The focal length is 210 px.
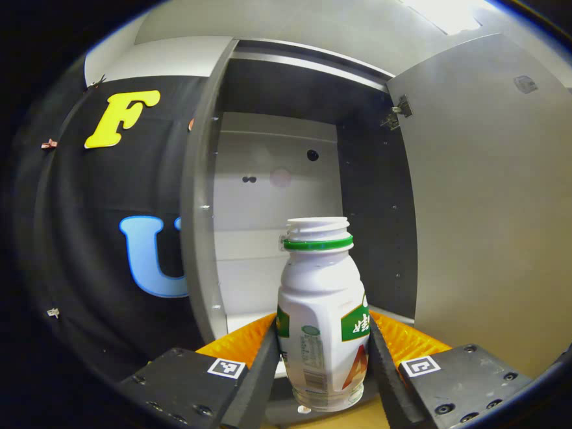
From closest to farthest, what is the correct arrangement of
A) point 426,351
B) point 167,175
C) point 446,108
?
point 426,351, point 446,108, point 167,175

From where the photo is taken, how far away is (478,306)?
0.139 meters

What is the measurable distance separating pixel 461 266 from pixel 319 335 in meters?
0.210

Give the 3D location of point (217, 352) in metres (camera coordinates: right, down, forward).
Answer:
(-0.041, 0.083, 0.084)

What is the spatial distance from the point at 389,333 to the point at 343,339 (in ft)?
0.102

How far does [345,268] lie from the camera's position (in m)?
0.096

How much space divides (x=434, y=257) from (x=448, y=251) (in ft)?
0.082

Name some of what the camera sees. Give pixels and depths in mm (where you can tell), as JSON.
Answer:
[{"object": "white bottle", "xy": [322, 304], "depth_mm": 86}, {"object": "open cabinet", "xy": [276, 180]}]

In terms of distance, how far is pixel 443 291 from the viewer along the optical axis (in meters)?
0.195

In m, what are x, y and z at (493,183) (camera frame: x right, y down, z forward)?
(0.211, -0.038, 0.132)

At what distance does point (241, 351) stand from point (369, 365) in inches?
2.89

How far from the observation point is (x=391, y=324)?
0.098m

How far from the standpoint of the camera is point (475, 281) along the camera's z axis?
0.151 meters

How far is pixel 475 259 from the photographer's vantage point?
155 mm

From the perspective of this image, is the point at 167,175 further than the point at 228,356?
Yes

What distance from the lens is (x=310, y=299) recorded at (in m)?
0.089

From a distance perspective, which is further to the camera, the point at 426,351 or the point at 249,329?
the point at 249,329

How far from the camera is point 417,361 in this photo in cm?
5.5
